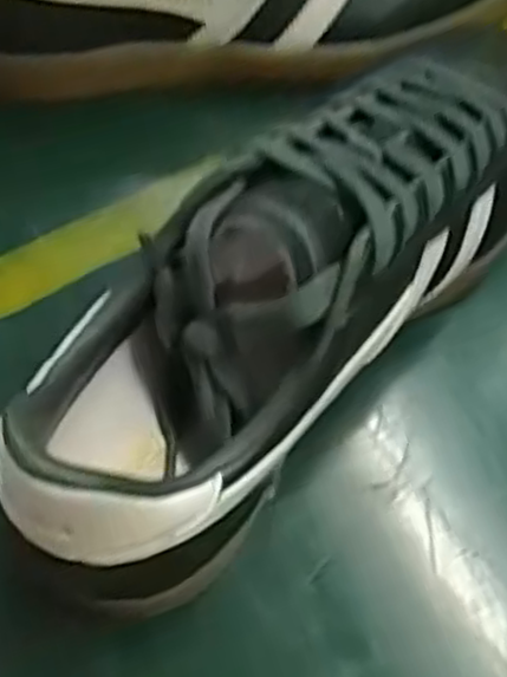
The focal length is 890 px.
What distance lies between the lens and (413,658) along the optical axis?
292 mm

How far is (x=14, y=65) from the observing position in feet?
1.175

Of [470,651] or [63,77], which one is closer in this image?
[470,651]

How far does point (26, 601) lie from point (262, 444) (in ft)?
0.367

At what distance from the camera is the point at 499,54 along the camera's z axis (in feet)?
1.103

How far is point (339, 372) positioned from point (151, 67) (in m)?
0.169

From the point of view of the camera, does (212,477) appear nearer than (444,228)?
Yes

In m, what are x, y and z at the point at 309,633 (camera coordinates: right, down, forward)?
(0.018, 0.097, 0.294)

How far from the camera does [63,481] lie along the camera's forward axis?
0.213 metres

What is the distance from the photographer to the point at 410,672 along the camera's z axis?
0.290 meters

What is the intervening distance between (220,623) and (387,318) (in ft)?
0.375

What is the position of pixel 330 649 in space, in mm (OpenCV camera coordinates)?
(25, 102, 293)

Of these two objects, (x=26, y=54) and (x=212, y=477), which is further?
(x=26, y=54)

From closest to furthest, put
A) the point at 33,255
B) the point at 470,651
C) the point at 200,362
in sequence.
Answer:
1. the point at 200,362
2. the point at 470,651
3. the point at 33,255

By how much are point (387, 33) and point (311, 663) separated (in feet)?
0.813

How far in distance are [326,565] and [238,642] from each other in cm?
3.8

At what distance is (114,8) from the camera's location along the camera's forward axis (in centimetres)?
33.7

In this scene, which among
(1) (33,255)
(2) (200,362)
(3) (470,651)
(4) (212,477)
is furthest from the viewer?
(1) (33,255)

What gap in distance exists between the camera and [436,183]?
0.268 metres

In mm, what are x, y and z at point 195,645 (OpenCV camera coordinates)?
(-19, 100, 293)

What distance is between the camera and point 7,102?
0.373m

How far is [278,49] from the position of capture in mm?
363

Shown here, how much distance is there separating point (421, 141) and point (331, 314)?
78 mm
